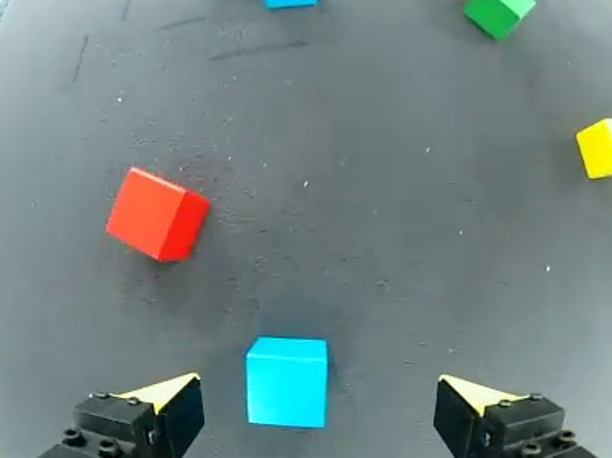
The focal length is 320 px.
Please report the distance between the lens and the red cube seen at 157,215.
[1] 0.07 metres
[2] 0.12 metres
2
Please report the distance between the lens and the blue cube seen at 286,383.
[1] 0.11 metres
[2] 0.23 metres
1
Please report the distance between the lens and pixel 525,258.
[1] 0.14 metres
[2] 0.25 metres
1
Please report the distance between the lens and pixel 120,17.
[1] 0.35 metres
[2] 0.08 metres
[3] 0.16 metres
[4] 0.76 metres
3
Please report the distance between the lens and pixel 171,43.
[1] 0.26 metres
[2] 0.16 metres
2
